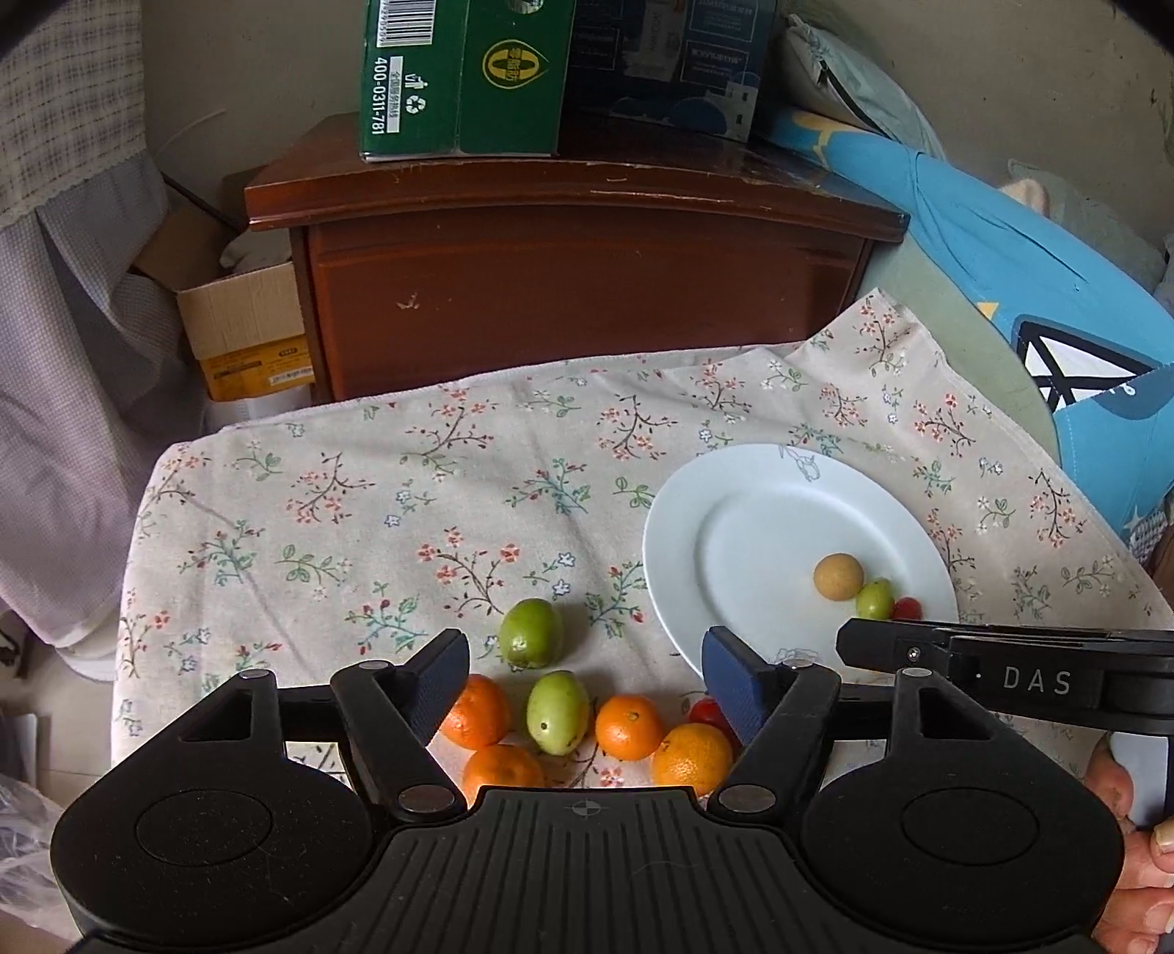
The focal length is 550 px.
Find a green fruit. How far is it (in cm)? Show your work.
Pixel: (560, 707)
Edge pixels: (527, 715), (590, 711)
Size in the image = √((590 − 527)² + (715 − 711)²) = 63 px
Physical size ≈ 2.7 cm
Depth = focal length × physical size / size in the image = 550 × 2.7 / 63 = 23.6 cm
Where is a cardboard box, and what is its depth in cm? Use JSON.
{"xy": [458, 78], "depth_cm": 22.2}
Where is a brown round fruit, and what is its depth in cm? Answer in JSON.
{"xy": [837, 574], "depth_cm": 27.8}
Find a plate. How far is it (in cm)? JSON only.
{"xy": [739, 528], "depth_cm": 31.9}
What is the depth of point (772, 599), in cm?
28.8
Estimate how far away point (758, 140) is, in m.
0.500
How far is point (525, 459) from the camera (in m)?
0.342
